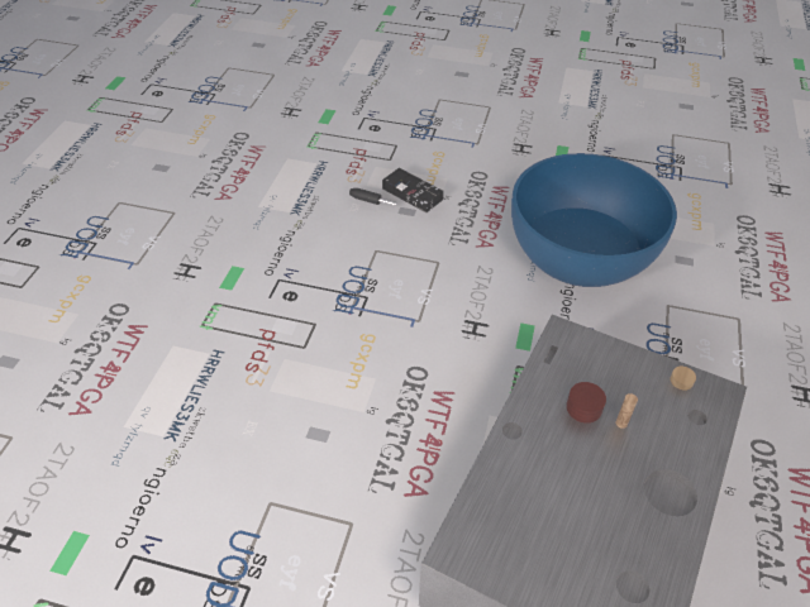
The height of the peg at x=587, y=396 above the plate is 13 mm.
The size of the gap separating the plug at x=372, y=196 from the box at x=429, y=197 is 11 mm.
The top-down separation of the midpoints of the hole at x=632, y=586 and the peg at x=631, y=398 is 106 mm.
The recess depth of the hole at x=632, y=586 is 5 mm.
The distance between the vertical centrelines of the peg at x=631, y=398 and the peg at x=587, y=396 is 25 mm.
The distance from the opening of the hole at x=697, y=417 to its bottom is 6 mm.
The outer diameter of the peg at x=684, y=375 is 15 mm.
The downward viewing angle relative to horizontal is 48°.
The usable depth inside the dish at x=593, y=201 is 49 mm.
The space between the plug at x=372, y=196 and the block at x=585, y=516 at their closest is 219 mm.
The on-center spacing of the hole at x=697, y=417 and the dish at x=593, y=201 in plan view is 227 mm.
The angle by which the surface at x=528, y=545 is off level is 0°.
